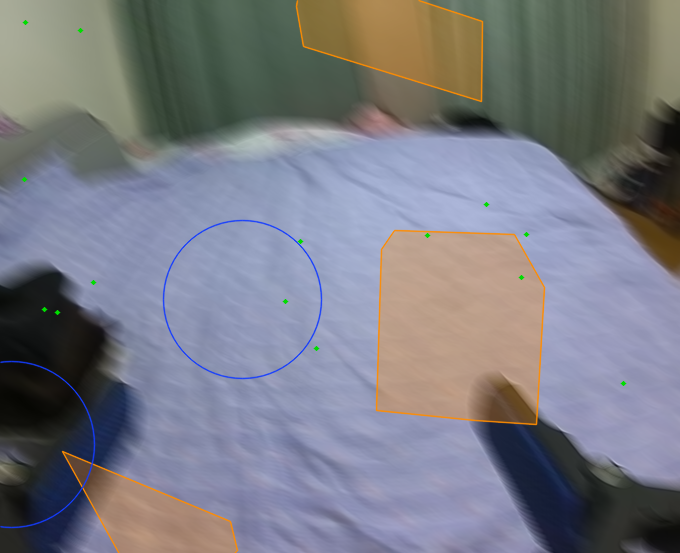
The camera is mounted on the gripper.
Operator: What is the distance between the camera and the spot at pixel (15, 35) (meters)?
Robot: 1.261
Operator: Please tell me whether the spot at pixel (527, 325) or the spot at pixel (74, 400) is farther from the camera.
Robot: spot at pixel (527, 325)
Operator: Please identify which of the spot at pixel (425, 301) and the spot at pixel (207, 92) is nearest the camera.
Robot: spot at pixel (425, 301)
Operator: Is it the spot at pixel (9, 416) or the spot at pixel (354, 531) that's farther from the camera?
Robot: spot at pixel (9, 416)
